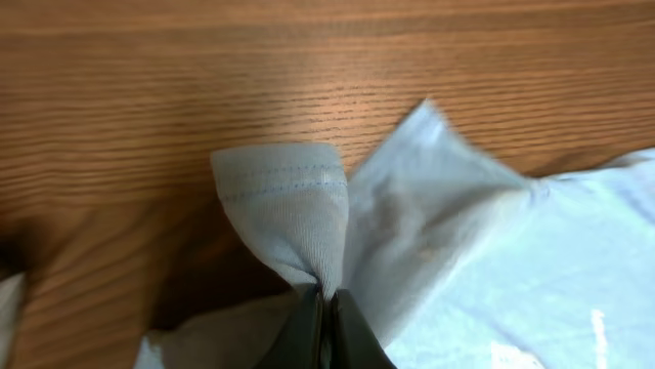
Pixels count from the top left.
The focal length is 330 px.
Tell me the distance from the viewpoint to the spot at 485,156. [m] 0.213 meters
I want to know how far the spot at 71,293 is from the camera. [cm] 17.9 centimeters
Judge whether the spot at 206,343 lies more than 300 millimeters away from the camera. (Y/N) N
